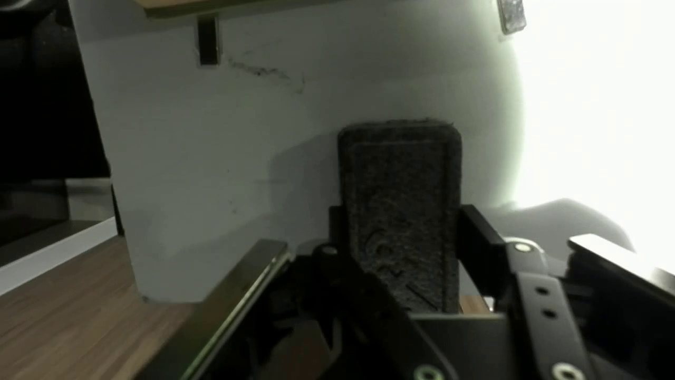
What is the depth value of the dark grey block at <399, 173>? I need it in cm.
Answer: 17.5cm
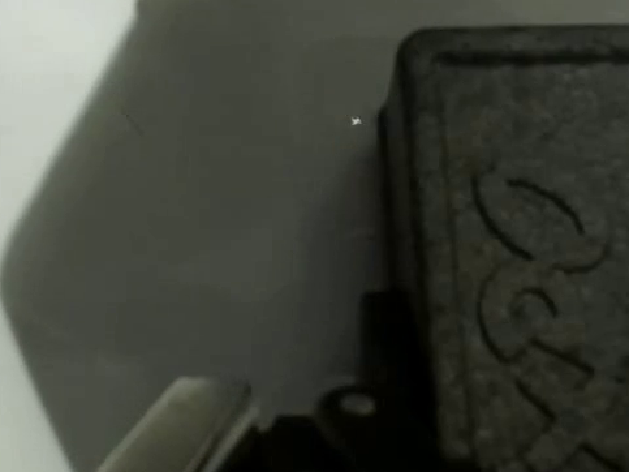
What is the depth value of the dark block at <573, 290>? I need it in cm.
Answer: 13.1cm
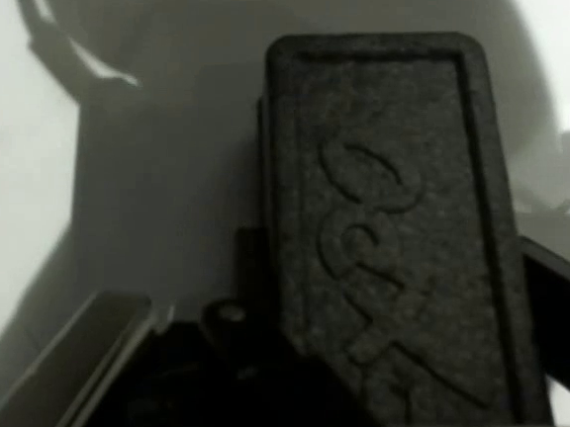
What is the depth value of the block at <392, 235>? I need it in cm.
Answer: 14.1cm
